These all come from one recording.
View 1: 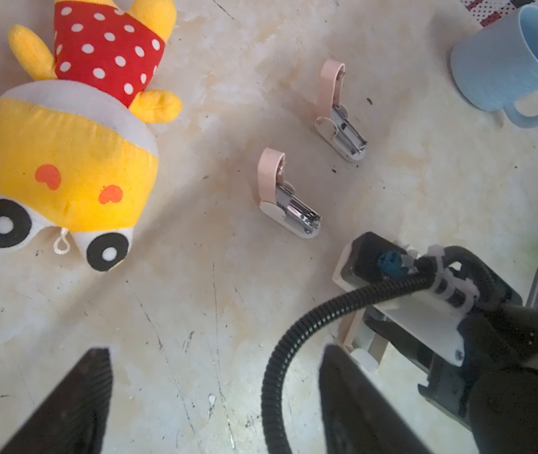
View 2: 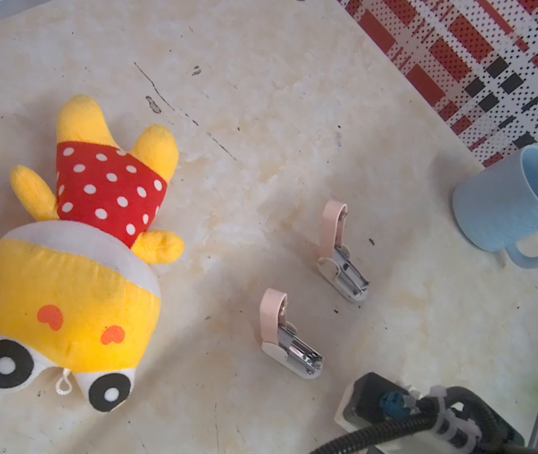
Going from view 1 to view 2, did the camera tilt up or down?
Up.

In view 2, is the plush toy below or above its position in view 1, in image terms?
Below.

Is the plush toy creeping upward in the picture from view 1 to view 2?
No.

